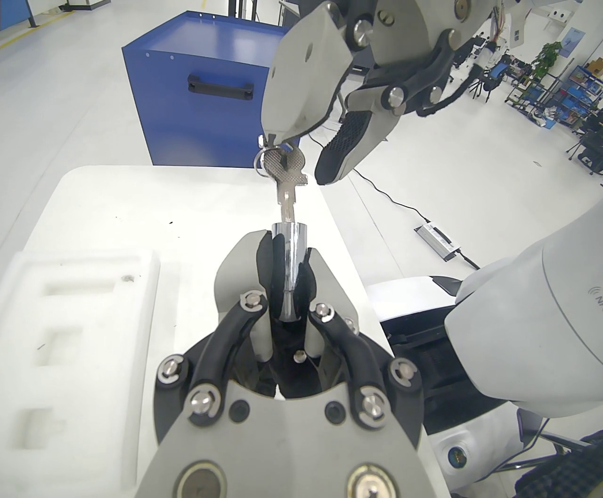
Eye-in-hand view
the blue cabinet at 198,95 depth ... 49.5 cm
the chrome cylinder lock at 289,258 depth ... 10.8 cm
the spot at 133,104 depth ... 182.2 cm
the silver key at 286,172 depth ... 11.8 cm
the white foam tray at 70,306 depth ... 29.0 cm
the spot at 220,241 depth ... 44.1 cm
